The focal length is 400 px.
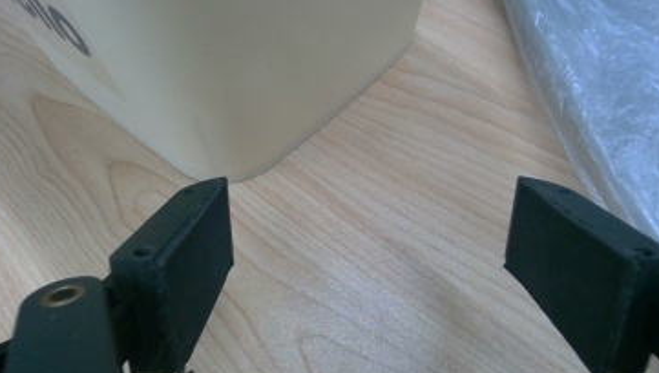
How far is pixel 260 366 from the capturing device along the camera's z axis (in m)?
0.114

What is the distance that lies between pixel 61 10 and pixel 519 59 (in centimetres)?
18.7

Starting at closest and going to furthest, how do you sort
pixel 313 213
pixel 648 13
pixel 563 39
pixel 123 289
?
pixel 123 289 → pixel 313 213 → pixel 563 39 → pixel 648 13

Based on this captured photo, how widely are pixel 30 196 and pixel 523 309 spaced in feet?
0.573

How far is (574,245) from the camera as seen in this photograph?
74 millimetres

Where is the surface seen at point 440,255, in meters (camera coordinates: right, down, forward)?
(0.038, 0.023, 0.134)

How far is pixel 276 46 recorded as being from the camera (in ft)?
0.385

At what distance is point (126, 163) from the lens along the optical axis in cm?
15.4

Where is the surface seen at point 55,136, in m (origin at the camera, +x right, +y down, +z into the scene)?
(-0.111, -0.020, 0.161)

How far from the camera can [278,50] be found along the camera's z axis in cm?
11.9

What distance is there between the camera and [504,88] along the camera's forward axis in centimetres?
18.0

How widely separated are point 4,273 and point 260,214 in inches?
3.26

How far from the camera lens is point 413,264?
0.132 m

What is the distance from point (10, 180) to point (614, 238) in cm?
18.8

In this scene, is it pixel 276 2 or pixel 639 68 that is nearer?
pixel 276 2

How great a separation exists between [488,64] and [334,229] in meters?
0.116

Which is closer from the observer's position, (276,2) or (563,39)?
(276,2)

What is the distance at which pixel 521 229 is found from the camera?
90 millimetres

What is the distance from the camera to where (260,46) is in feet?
0.369

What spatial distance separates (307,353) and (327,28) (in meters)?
0.102

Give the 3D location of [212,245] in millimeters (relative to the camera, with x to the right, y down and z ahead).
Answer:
(-24, 12, 84)

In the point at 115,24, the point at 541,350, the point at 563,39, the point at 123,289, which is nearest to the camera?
the point at 123,289

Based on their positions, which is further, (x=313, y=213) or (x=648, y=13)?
(x=648, y=13)
